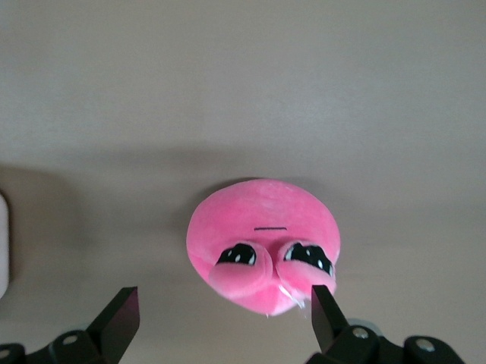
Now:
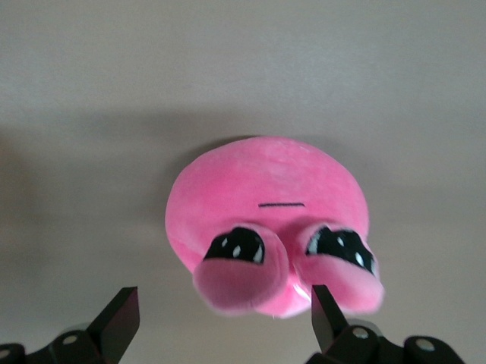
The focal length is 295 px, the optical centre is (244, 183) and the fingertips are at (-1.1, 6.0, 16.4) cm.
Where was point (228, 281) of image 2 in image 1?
[231, 276]
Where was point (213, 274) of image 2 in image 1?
[221, 273]
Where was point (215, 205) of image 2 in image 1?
[223, 229]
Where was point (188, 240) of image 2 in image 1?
[204, 255]
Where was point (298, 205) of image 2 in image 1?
[281, 229]
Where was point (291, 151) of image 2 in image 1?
[279, 190]
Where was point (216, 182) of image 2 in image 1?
[225, 212]
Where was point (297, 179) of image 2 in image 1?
[282, 210]
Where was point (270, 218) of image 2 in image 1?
[262, 238]
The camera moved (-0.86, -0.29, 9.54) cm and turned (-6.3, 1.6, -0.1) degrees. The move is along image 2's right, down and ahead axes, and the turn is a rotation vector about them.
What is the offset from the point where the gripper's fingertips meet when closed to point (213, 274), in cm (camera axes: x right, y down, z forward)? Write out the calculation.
Match in image 1: (221, 273)
Lens distortion: small
Without the rotation = (221, 273) rotated by (6.3, -1.6, 0.1) degrees = (213, 239)
Shift in y = 239 − 274 = -35 px
Pixels from centre = 239 − 183 = 56 px
Depth = (focal length × move down − pixels from centre × move ahead) ÷ shift = (295 × (-0.29) − 56 × 9.54) ÷ (-35) = (-85.55 − 534.24) ÷ (-35) = -619.79 ÷ (-35) = 17.7 cm
Right of the camera = (x − centre x) × depth ÷ focal length = (213 − 244) × 17.7 ÷ 295 = -1.9 cm
Down from the camera = (y − centre y) × depth ÷ focal length = (274 − 183) × 17.7 ÷ 295 = 5.5 cm
From the fingertips = (right, down, depth) − fingertips = (-1.9, 5.5, 17.7) − (-1.1, 6.0, 16.4) = (-0.8, -0.5, 1.3) cm
Would the fingertips close on that exact spot? maybe
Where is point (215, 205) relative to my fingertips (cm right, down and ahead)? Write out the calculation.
Match in image 1: (223, 229)
Lens distortion: small
Without the rotation = (223, 229) rotated by (6.3, -1.6, 0.1) degrees = (215, 196)
Shift in y = 196 − 205 = -9 px, too small to triangulate
Depth ≈ 23.1 cm
Right of the camera = (x − centre x) × depth ÷ focal length = (215 − 244) × 23.1 ÷ 295 = -2.3 cm
Down from the camera = (y − centre y) × depth ÷ focal length = (205 − 183) × 23.1 ÷ 295 = 1.7 cm
From the fingertips = (right, down, depth) − fingertips = (-2.3, 1.7, 23.1) − (-1.1, 6.0, 16.4) = (-1.2, -4.3, 6.7) cm
Would the fingertips close on that exact spot? no
